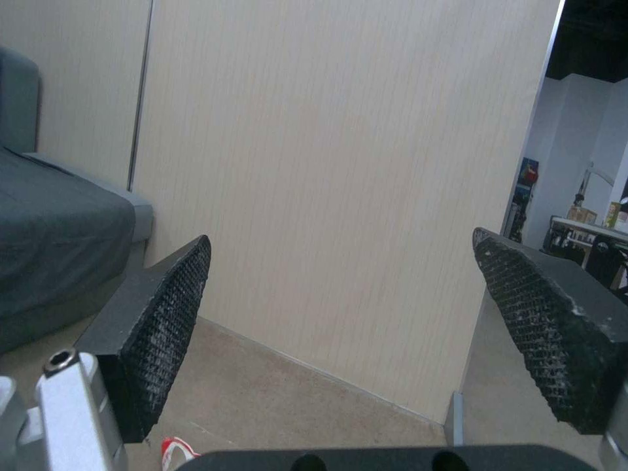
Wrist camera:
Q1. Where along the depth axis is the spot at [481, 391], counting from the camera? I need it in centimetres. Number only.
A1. 149

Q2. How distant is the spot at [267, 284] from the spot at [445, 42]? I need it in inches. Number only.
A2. 32

